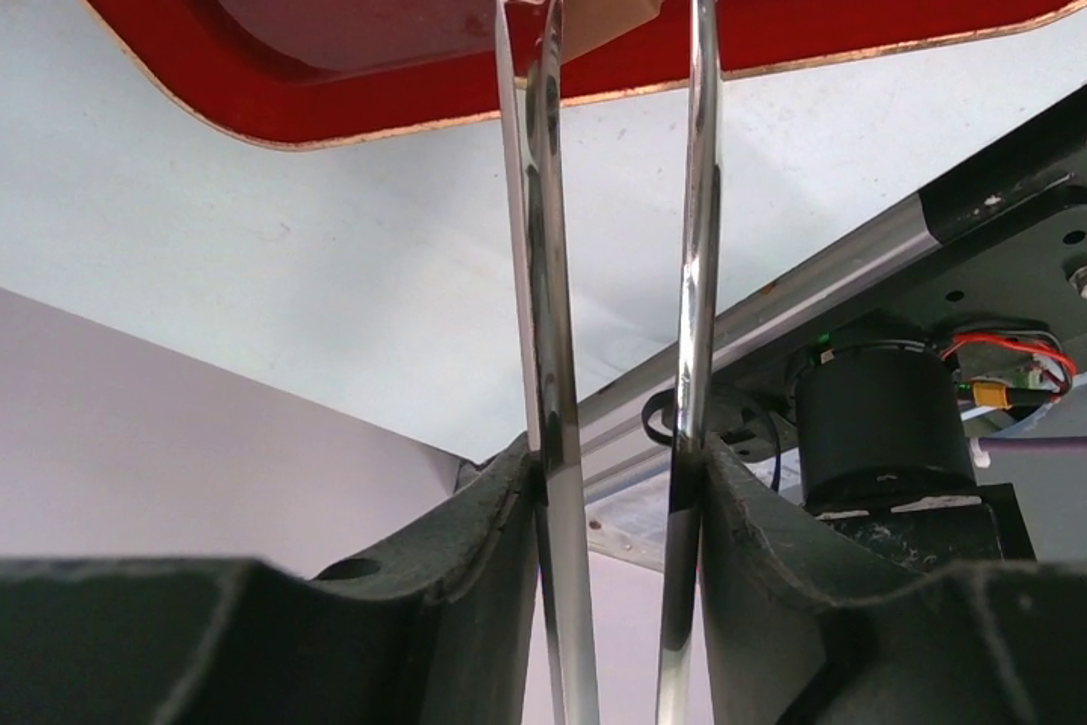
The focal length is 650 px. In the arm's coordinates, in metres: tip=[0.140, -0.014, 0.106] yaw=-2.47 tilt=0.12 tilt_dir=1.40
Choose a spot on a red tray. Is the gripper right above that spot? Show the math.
Red tray: at (308, 74)
Going straight down, the gripper lands at: (650, 161)
Error right in the picture: about -0.101 m
Error up in the picture: about 0.025 m
Picture right, in the arm's axes = (cos(yaw), sin(yaw)) = (cos(-2.47), sin(-2.47)) = (-0.783, -0.622)
Picture up, in the arm's axes = (-sin(yaw), cos(yaw)) = (0.622, -0.783)
Move = error right * picture right + error up * picture up = -0.101 * (-0.783, -0.622) + 0.025 * (0.622, -0.783) = (0.095, 0.043) m
New position = tip + move = (0.140, -0.014) + (0.095, 0.043) = (0.235, 0.029) m
Distance to move = sqrt(0.095^2 + 0.043^2) = 0.104 m
Lined up (within 0.02 m)? 0.104 >= 0.02, so no
